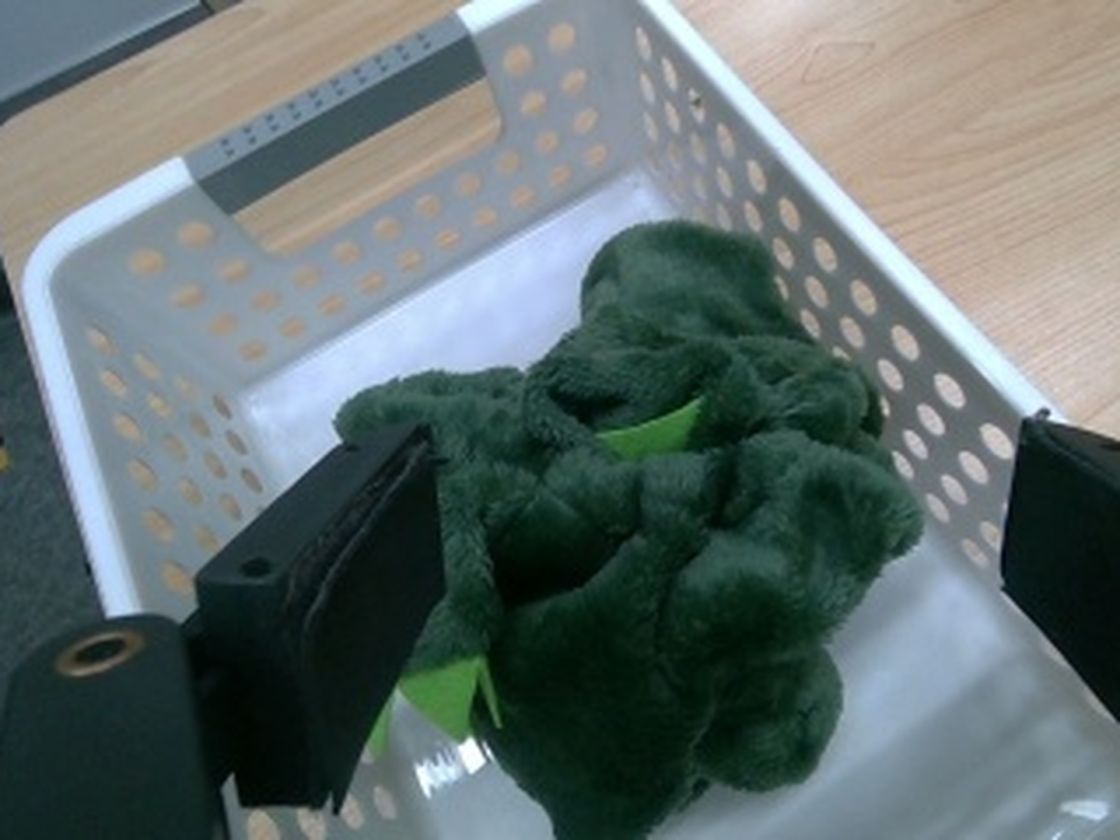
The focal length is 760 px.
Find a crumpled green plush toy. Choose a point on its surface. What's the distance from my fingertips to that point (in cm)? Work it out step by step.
Where the fingertips would meet: pixel (709, 470), depth ≈ 11.4 cm
Crumpled green plush toy: pixel (673, 540), depth ≈ 13.2 cm
Forward = object depth − fingertip depth = 13.2 − 11.4 = 1.8 cm
Right of the fingertips ≈ -0.5 cm
Down from the fingertips ≈ 1.3 cm
Distance = √(forward² + right² + down²) = √(1.8² + (-0.5)² + 1.3²) = 2.3 cm
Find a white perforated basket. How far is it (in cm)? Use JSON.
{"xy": [131, 299], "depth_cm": 20.0}
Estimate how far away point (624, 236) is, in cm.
20.4
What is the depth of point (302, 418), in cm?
24.2
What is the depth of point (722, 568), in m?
0.131
